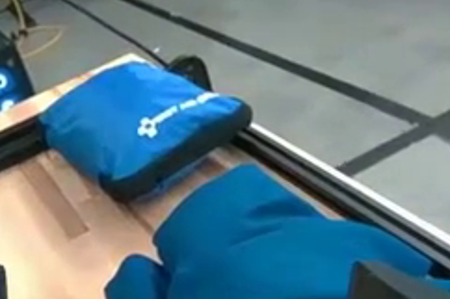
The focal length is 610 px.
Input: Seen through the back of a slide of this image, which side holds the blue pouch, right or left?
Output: right
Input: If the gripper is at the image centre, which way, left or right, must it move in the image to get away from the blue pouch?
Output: right
